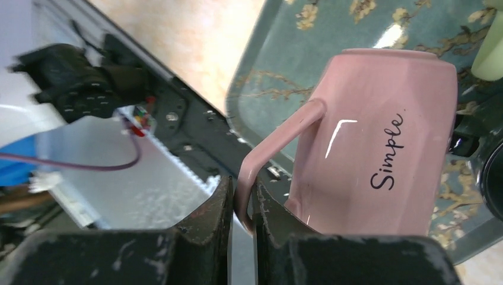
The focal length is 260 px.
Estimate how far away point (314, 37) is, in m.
0.263
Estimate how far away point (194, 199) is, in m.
0.442
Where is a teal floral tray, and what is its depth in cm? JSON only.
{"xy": [306, 29], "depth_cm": 26.4}
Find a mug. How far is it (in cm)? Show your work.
Pixel: (372, 123)
Endpoints: (264, 139), (448, 143)
Size in the image = sqrt((448 - 264)^2 + (143 - 139)^2) = 184 px
Actual size ≈ 8.5 cm
Distance from the camera = focal length * actual size / size in the image = 260 * 8.5 / 184 = 12.0 cm
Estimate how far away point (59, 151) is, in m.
0.653
